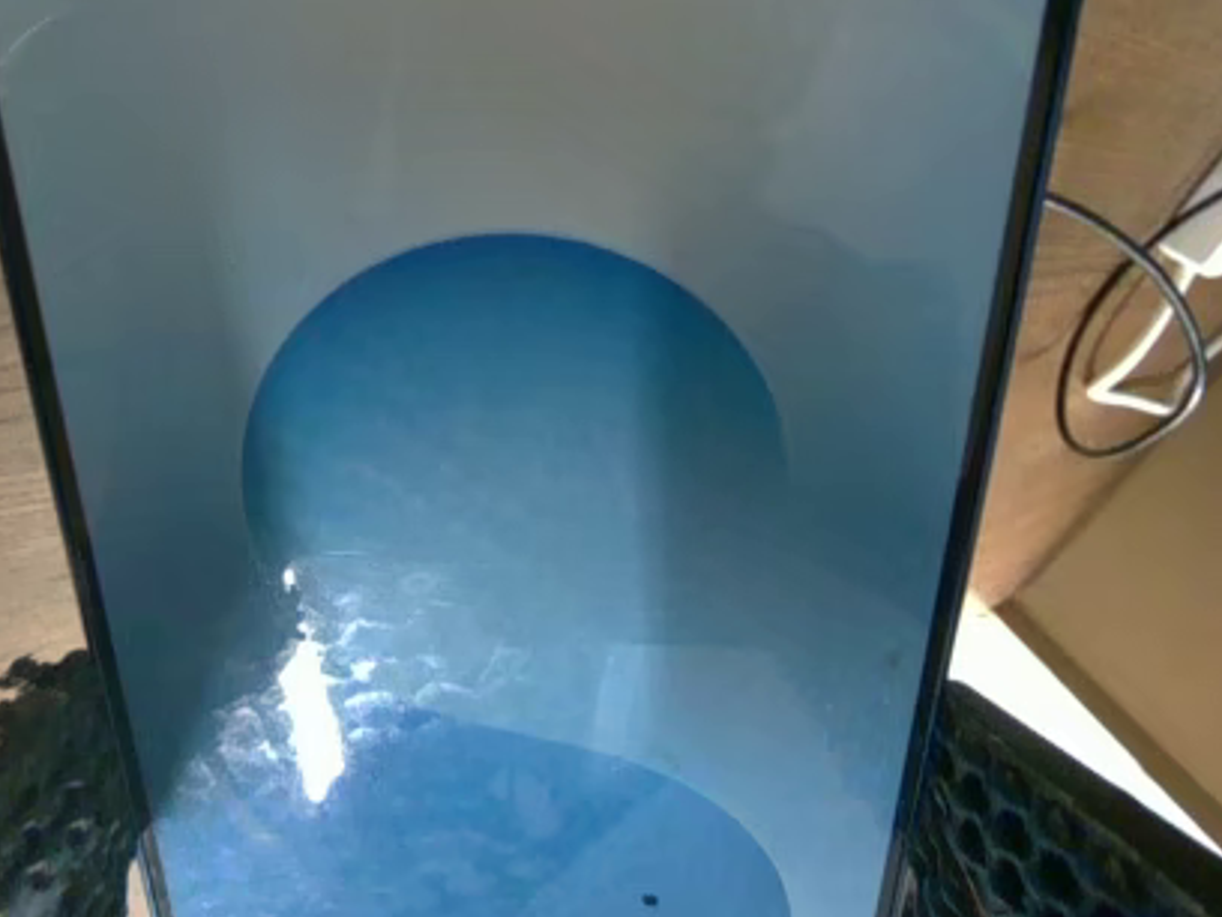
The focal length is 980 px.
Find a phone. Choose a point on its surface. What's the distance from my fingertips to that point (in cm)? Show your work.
Where the fingertips would meet: pixel (528, 727), depth ≈ 9.5 cm
Phone: pixel (513, 145), depth ≈ 7.5 cm
Forward = object depth − fingertip depth = 7.5 − 9.5 = -2.0 cm
Right of the fingertips ≈ -0.1 cm
Down from the fingertips ≈ -5.2 cm
Total distance = √(forward² + right² + down²) = √((-2.0)² + (-0.1)² + (-5.2)²) = 5.6 cm
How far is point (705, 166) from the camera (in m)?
0.075
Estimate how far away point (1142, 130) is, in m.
0.368
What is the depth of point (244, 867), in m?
0.100
